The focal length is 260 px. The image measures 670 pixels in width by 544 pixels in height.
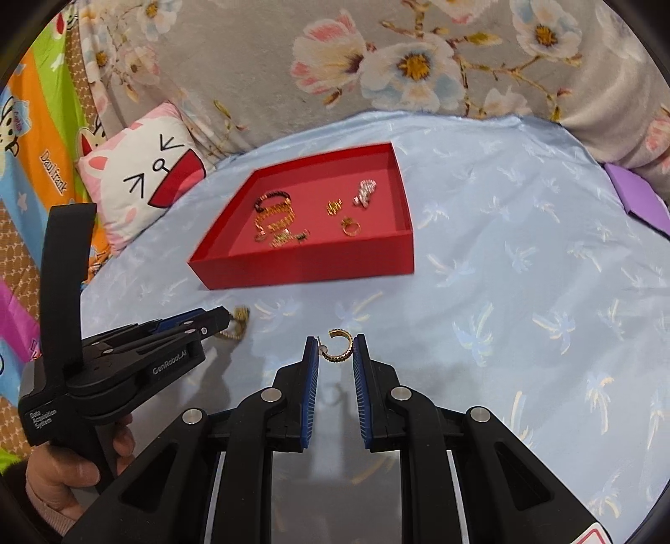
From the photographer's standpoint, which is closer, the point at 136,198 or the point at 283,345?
the point at 283,345

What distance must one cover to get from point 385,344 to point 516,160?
14.62 inches

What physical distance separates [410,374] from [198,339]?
0.466ft

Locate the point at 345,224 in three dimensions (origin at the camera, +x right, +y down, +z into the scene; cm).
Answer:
(1.1, -6.9, 30.8)

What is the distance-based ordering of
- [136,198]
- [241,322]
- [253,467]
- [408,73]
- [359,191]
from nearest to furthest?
[253,467], [241,322], [359,191], [408,73], [136,198]

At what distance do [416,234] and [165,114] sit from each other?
767mm

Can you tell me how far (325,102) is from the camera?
49.0cm

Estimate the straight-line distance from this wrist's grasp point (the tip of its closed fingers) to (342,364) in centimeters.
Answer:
7.1

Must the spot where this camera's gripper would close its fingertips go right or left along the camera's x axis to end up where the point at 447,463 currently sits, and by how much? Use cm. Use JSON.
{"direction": "right", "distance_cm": 2.5}

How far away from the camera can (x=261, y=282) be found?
0.27m

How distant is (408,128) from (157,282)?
0.53m

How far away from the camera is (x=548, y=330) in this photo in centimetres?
15.9

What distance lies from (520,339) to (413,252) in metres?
0.12

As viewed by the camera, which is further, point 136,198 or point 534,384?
point 136,198

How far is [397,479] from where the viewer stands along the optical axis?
0.13 meters

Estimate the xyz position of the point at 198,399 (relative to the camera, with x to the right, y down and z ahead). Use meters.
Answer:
(-0.126, 0.108, 0.195)

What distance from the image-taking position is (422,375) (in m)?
0.17

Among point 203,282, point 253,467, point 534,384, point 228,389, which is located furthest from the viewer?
point 203,282

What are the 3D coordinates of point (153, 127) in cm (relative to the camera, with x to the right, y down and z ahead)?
(-50.3, -42.4, 48.4)

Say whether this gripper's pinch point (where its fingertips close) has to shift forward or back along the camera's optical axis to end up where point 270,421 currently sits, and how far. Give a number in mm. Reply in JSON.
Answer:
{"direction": "back", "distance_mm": 62}

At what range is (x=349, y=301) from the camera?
23.4 centimetres

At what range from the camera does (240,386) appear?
198 mm

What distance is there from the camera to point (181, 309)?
0.28 m

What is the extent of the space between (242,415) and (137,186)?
68.3cm

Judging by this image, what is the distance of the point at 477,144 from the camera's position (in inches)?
14.05

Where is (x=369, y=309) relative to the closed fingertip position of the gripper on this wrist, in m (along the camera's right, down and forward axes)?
(0.027, -0.012, 0.094)

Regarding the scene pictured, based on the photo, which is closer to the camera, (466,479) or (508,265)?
(466,479)
